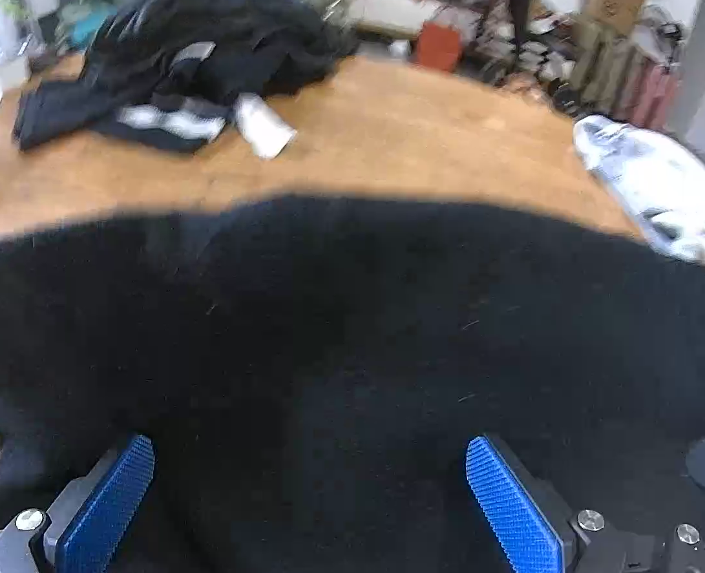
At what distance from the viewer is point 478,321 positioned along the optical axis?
0.452ft

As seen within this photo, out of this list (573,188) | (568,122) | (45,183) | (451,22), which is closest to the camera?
(45,183)

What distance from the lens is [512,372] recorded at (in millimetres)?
136

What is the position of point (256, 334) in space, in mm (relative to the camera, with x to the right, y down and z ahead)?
(-29, 15, 118)

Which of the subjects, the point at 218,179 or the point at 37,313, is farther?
the point at 218,179

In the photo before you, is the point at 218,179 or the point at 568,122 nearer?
the point at 218,179

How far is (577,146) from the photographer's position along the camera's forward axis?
436 millimetres

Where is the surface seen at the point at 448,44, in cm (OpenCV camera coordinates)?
(51.3, -123.5, 172.3)

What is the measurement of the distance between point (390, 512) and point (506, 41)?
2273mm

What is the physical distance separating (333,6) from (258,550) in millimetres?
2173

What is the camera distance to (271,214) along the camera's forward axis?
0.123 meters

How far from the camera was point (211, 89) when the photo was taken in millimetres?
291

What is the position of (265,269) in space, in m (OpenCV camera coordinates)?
(-0.026, -0.005, 0.118)

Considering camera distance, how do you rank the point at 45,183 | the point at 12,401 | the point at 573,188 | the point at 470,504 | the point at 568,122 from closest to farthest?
the point at 12,401 < the point at 470,504 < the point at 45,183 < the point at 573,188 < the point at 568,122

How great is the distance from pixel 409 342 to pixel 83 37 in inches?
102.84

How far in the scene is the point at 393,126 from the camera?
33.5 cm

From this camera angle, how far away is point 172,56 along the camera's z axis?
279mm

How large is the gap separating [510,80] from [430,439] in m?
2.240

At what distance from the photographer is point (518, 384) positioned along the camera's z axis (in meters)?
0.134

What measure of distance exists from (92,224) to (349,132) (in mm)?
250

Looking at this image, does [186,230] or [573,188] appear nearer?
[186,230]

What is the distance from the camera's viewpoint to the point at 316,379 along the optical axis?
0.122m

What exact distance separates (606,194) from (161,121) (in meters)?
0.433
